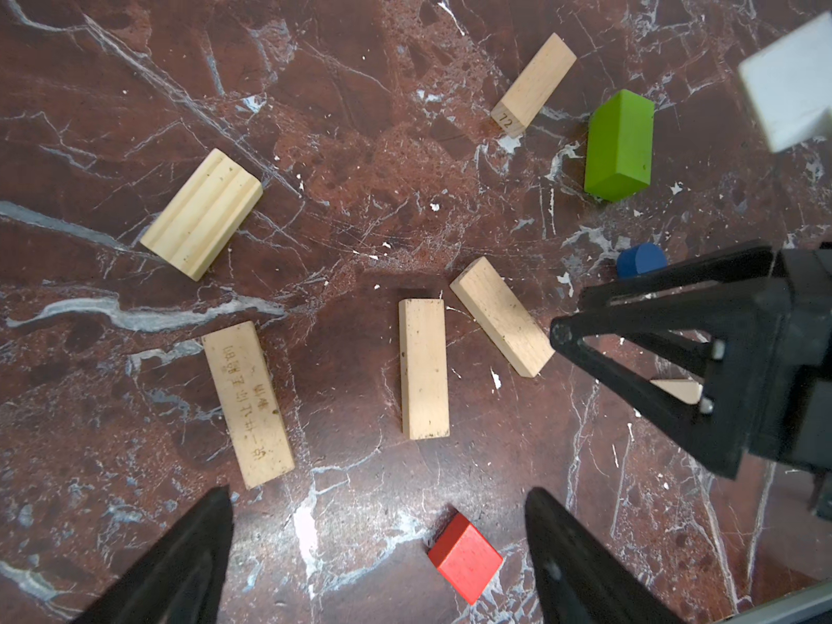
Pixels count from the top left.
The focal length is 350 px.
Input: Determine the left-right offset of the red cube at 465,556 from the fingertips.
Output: I'd say 4.9 cm right.
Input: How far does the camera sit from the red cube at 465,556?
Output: The red cube at 465,556 sits about 19.8 cm away.
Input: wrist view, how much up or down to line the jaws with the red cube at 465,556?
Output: 11.8 cm down.
